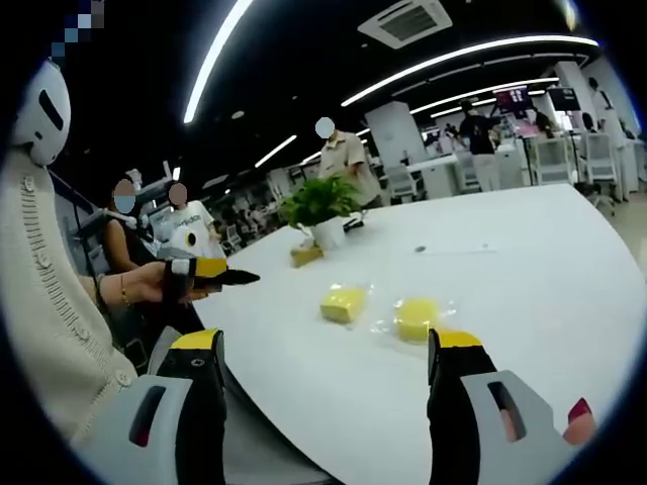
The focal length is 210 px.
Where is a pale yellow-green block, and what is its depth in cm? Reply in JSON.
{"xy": [342, 303], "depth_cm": 45.3}
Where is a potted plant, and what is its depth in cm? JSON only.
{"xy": [317, 207], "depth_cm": 85.4}
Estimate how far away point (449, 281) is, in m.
0.423
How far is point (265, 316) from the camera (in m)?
0.601
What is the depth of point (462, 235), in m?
0.581
